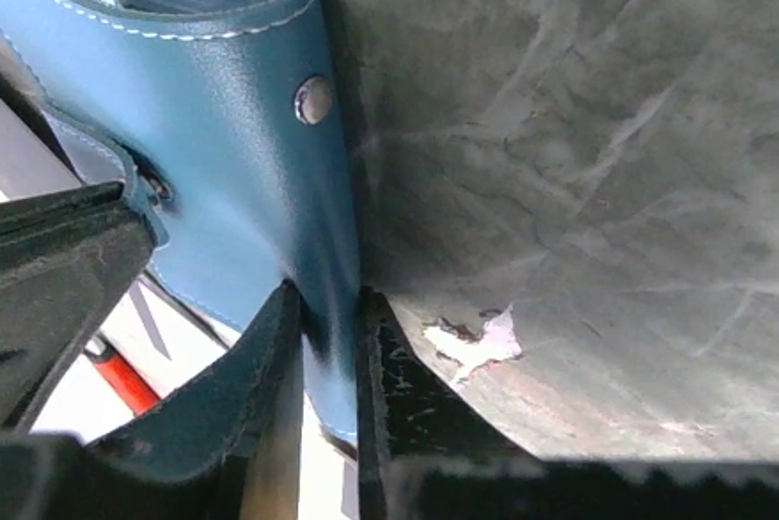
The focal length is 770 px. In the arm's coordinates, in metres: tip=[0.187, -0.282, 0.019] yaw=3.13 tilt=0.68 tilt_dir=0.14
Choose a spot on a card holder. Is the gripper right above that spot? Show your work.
Card holder: pixel (176, 59)
Spot straight below the gripper: (370, 272)
Gap right in the image: about -0.018 m
Gap up in the image: about 0.062 m
Image right, in the arm's axes = (cos(yaw), sin(yaw)) = (cos(3.13), sin(3.13)) = (-1.000, 0.012)
Image up, in the arm's axes = (-sin(yaw), cos(yaw)) = (-0.012, -1.000)
Move = gap right * image right + gap up * image up = -0.018 * (-1.000, 0.012) + 0.062 * (-0.012, -1.000) = (0.017, -0.062) m
New position = tip + move = (0.187, -0.282) + (0.017, -0.062) = (0.204, -0.344) m
Distance to move = sqrt(0.017^2 + (-0.062)^2) = 0.064 m
Lined up (within 0.02 m)? 0.064 >= 0.02, so no
